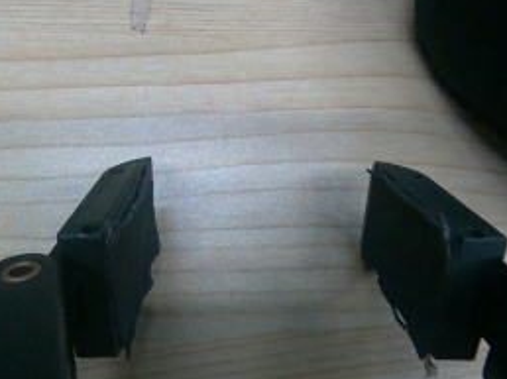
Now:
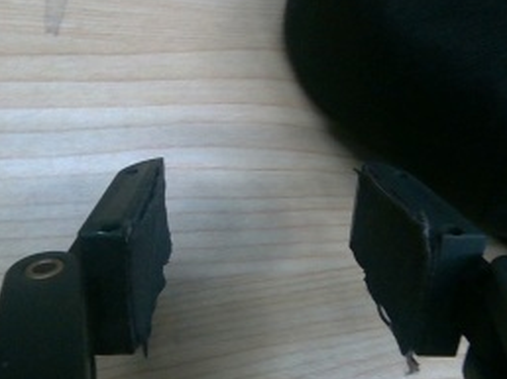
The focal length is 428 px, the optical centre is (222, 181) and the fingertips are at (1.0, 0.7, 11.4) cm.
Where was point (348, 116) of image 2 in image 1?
[491, 110]
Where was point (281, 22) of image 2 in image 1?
[409, 7]
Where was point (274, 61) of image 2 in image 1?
[400, 54]
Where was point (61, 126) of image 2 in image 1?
[149, 138]
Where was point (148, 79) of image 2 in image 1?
[249, 80]
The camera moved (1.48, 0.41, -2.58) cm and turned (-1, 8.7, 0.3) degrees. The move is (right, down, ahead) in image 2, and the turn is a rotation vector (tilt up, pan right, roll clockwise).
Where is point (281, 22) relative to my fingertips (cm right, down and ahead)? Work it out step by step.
In image 1: (409, 7)
Lens distortion: small
With the camera's turn undone = (409, 7) rotated by (1, -8.7, -0.3) degrees = (336, 7)
Parallax in x = 336 − 281 = 55 px
Pixels from centre = 336 − 222 = 114 px
Depth = (focal length × move right − pixels from centre × move ahead) ÷ parallax = (428 × 1.48 − 114 × (-2.58)) ÷ 55 = (633.44 − (-294.12)) ÷ 55 = 927.56 ÷ 55 = 16.9 cm
Right of the camera = (x − centre x) × depth ÷ focal length = (281 − 222) × 16.9 ÷ 428 = 2.3 cm
Down from the camera = (y − centre y) × depth ÷ focal length = (22 − 181) × 16.9 ÷ 428 = -6.3 cm
Offset = (right, down, depth) − fingertips = (2.3, -6.3, 16.9) − (1.0, 0.7, 11.4) = (1.3, -7.0, 5.5) cm
Between the fingers? no
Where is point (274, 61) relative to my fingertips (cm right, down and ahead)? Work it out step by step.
In image 1: (400, 54)
Lens distortion: small
With the camera's turn undone = (400, 54) rotated by (1, -8.7, -0.3) degrees = (328, 52)
Parallax in x = 328 − 274 = 54 px
Pixels from centre = 328 − 222 = 106 px
Depth = (focal length × move right − pixels from centre × move ahead) ÷ parallax = (428 × 1.48 − 106 × (-2.58)) ÷ 54 = (633.44 − (-273.48)) ÷ 54 = 906.92 ÷ 54 = 16.8 cm
Right of the camera = (x − centre x) × depth ÷ focal length = (274 − 222) × 16.8 ÷ 428 = 2.0 cm
Down from the camera = (y − centre y) × depth ÷ focal length = (61 − 181) × 16.8 ÷ 428 = -4.7 cm
Offset = (right, down, depth) − fingertips = (2.0, -4.7, 16.8) − (1.0, 0.7, 11.4) = (1.0, -5.4, 5.4) cm
Between the fingers? no
